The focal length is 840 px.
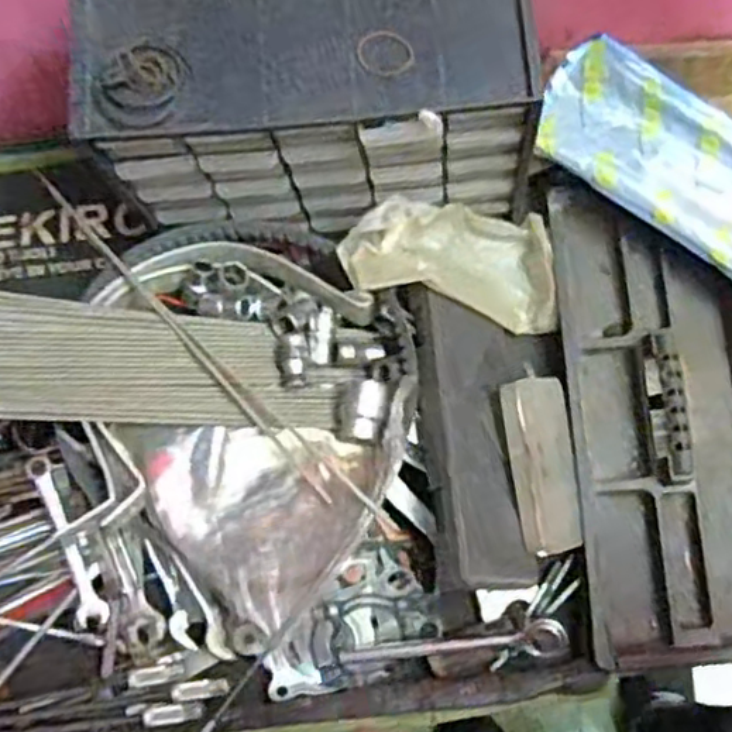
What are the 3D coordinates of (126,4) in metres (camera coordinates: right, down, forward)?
(-0.151, -0.230, 0.549)

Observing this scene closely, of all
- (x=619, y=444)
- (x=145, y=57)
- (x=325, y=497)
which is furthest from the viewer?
(x=619, y=444)

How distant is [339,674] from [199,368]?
0.826 feet

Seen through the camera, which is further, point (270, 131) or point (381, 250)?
point (381, 250)

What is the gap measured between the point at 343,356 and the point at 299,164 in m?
0.146

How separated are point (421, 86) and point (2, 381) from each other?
34.2 cm

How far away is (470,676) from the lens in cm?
62.0

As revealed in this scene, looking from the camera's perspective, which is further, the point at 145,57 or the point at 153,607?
the point at 153,607

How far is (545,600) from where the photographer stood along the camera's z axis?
627 millimetres

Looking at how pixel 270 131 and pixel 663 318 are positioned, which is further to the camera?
pixel 663 318

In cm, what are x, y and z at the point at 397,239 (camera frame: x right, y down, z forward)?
(2.5, -9.7, 63.7)

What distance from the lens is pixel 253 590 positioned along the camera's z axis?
1.903 ft

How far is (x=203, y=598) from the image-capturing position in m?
0.638

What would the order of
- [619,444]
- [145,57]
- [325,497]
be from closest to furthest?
[145,57] < [325,497] < [619,444]

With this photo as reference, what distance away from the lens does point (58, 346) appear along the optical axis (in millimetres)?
602

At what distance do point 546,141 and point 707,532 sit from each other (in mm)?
332

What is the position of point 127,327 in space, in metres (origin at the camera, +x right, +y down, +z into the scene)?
(-0.169, -0.027, 0.618)

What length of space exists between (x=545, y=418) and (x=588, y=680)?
7.66 inches

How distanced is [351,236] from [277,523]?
0.219 m

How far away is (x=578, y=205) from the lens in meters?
0.687

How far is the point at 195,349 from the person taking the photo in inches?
24.39

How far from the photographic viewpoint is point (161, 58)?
0.538 m

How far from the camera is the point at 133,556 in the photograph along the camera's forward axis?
639 mm
